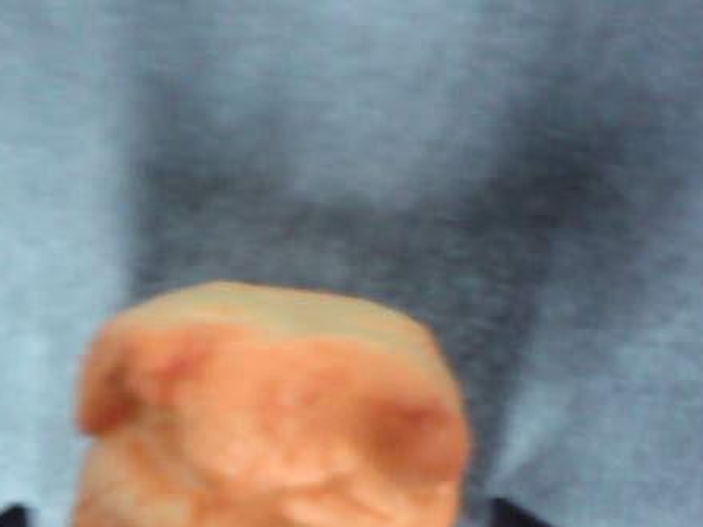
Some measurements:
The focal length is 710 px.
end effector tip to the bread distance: 4 cm
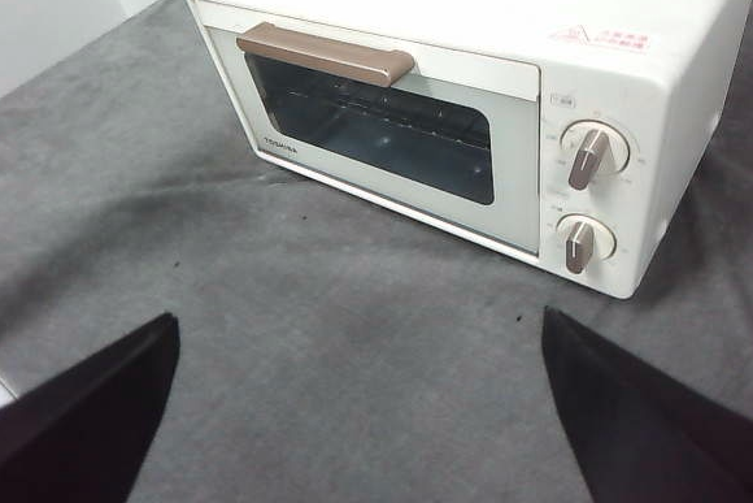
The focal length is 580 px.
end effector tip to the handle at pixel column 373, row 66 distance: 26 cm
